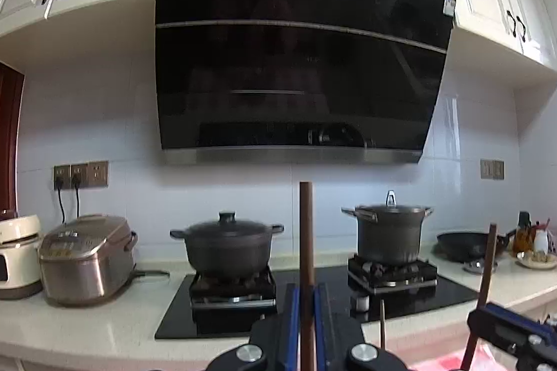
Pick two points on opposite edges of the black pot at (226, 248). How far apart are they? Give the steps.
Actual size ≈ 26.3 cm
Opposite edges: (170, 231), (269, 256)
Size in pixels = √((269 - 170)² + (256 - 231)²) = 102 px
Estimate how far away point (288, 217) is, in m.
1.11
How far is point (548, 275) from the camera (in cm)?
80.2
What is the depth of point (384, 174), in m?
1.18
